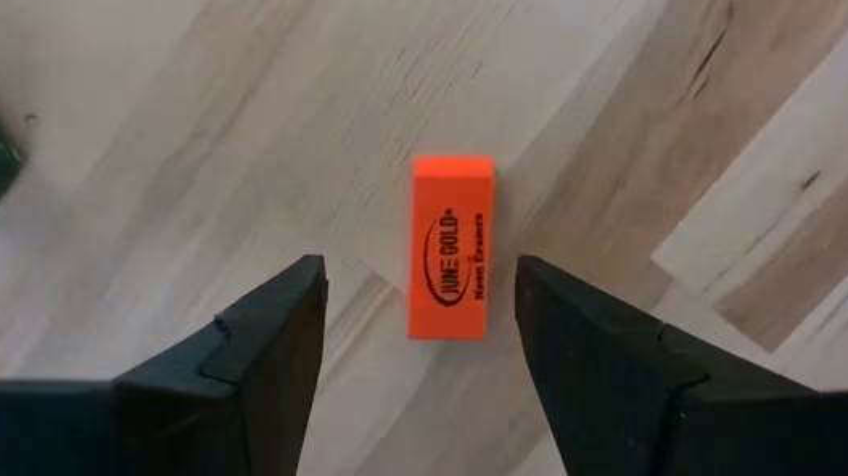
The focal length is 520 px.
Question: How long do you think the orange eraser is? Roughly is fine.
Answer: 2 inches

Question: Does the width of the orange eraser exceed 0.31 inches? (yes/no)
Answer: yes

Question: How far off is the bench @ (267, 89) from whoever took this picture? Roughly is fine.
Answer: 5 inches

